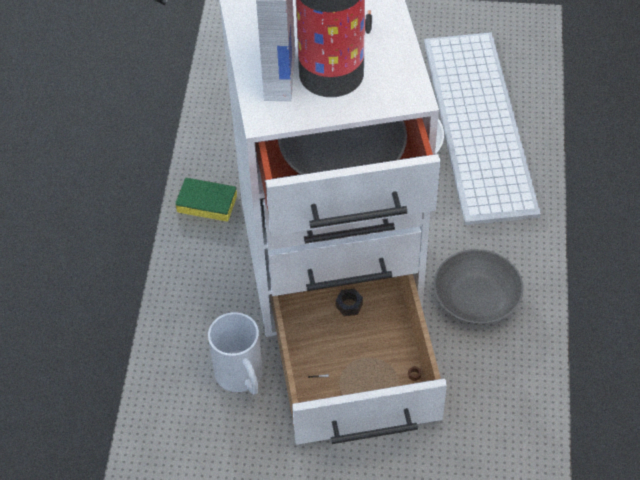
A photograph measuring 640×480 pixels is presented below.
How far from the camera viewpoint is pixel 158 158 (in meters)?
3.339

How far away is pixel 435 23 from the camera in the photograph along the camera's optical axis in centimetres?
248.2

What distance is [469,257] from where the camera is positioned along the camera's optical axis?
83.88 inches

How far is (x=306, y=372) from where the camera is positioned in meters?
2.020

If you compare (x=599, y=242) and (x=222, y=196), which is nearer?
(x=222, y=196)

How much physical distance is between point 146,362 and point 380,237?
0.443 metres

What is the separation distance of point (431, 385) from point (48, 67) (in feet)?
6.576

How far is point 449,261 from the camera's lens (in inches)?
83.45

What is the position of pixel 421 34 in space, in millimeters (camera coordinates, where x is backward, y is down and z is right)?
(-2465, -392, 193)

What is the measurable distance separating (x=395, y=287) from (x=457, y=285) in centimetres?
10.3

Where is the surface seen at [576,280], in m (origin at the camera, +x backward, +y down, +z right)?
(-3.092, 0.097, 0.613)

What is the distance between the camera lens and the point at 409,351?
2.039 m

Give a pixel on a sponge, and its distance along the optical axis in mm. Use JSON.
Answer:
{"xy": [206, 199], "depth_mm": 2208}

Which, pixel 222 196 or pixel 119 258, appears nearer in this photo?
pixel 222 196

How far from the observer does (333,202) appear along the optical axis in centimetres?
169.7

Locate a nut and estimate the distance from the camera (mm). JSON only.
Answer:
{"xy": [349, 308], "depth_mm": 2064}

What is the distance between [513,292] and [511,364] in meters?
0.126

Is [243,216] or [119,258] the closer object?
[243,216]

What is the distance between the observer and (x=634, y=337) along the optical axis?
9.828 ft
